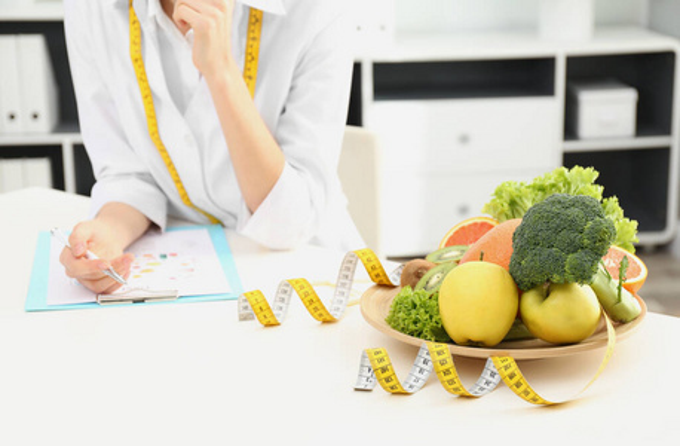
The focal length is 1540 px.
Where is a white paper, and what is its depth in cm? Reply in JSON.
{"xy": [153, 268], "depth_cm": 171.1}
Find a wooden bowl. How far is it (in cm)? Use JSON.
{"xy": [512, 348], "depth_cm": 140.5}
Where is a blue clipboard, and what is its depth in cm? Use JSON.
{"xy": [43, 274], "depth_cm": 170.9}
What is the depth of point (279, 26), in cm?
187.1
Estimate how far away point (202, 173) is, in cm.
192.2
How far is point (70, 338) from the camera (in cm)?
151.8
